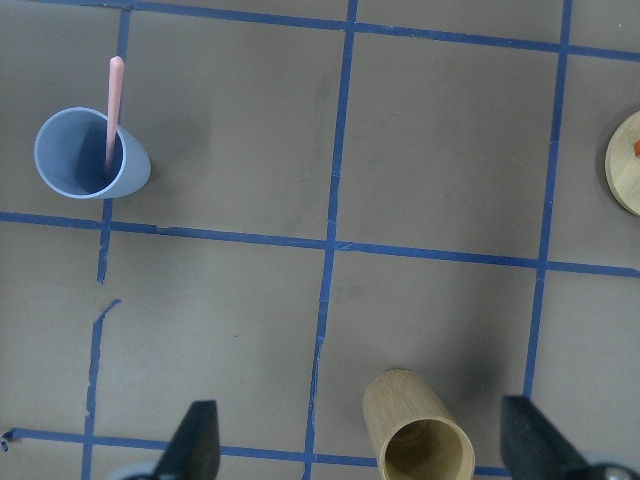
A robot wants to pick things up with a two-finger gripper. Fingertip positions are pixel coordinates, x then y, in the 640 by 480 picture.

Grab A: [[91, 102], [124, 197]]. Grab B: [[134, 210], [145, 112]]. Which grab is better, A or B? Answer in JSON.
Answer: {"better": "A", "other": "finger_hits_object"}

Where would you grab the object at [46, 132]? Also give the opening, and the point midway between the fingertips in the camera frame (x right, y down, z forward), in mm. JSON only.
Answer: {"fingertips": [[98, 206], [106, 111]], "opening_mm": 90, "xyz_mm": [-211, -74, 436]}

